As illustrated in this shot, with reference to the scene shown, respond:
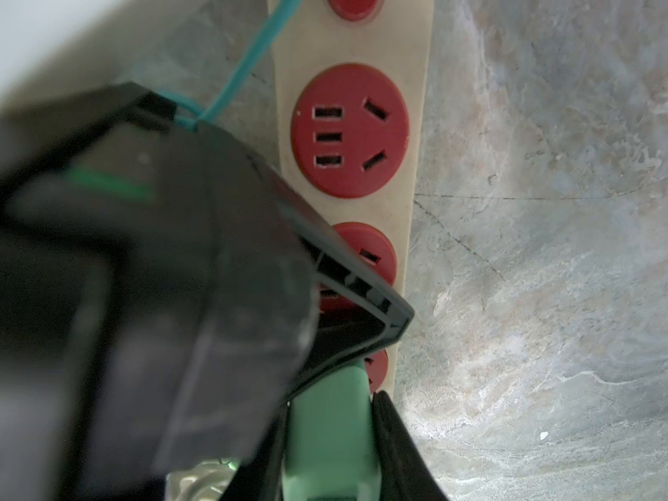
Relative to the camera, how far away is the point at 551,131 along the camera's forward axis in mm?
131

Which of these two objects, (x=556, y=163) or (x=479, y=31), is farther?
(x=556, y=163)

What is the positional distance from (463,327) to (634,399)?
0.184m

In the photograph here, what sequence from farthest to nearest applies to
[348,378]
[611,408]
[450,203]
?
[611,408], [450,203], [348,378]

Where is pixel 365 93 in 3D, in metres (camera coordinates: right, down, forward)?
(0.009, -0.044, 0.084)

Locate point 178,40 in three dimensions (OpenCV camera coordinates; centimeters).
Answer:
(-5.3, -6.6, 9.3)

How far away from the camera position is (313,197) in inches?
3.75

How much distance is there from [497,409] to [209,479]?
19.4 cm

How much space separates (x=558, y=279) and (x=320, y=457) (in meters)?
0.167

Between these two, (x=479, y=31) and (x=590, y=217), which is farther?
(x=590, y=217)

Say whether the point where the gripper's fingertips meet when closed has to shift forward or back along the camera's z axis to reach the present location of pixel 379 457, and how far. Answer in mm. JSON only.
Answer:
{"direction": "back", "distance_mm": 20}

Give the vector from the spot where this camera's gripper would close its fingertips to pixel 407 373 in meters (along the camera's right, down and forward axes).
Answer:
(0.048, 0.022, 0.082)

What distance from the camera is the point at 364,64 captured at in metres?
0.082

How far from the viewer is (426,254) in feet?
0.479

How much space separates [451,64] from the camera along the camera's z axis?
0.113 metres

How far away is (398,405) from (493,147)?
6.02 inches

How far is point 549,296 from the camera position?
0.172 metres

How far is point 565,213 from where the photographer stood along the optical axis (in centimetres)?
15.0

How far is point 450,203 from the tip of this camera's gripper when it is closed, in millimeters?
100

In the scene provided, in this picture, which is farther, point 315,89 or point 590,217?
point 590,217

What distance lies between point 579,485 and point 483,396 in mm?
183

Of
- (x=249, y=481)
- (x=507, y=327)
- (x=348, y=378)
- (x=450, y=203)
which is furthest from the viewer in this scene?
(x=507, y=327)

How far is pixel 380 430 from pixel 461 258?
0.100 meters

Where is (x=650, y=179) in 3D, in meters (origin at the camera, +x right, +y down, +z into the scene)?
(0.165, -0.034, 0.151)

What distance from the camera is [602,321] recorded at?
0.615ft

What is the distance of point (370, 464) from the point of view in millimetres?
72

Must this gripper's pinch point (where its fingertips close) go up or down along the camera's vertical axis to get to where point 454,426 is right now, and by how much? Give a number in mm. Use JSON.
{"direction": "down", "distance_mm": 67}
